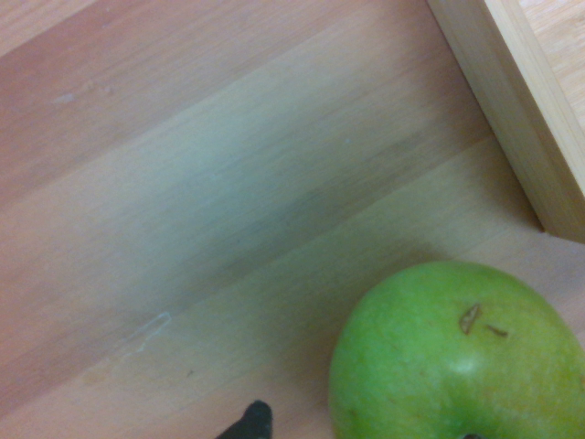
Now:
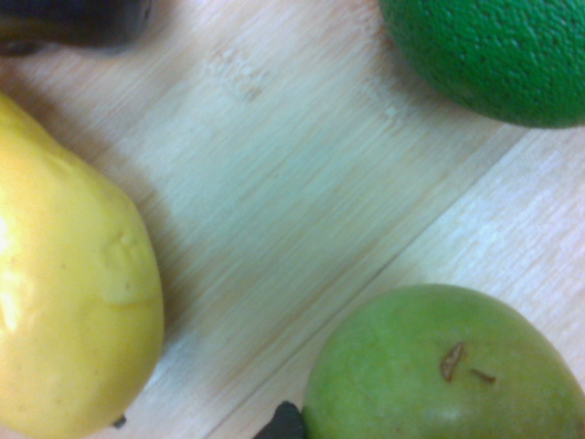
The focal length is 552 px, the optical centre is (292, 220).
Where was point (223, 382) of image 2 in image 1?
out of view
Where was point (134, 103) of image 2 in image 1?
out of view
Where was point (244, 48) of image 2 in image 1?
out of view
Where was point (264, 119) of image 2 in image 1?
out of view
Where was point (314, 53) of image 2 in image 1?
out of view
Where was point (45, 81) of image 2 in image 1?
out of view
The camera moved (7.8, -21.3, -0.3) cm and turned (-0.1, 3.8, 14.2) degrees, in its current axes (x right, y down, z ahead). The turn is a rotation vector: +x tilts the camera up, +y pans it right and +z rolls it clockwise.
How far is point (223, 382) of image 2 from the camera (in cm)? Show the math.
Match in image 1: out of view, so can't triangulate
Depth ≈ 17.1 cm
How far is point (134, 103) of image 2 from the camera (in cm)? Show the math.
Match in image 1: out of view, so can't triangulate
Depth ≈ 15.8 cm
